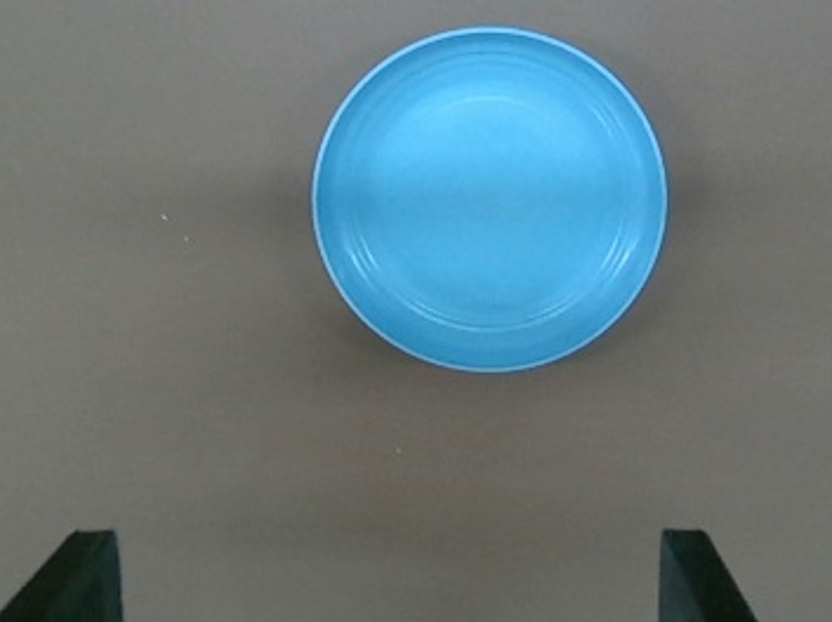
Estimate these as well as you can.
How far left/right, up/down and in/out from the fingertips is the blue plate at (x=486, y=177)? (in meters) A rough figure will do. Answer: right by 0.03 meters / up by 0.05 meters / forward by 0.37 meters
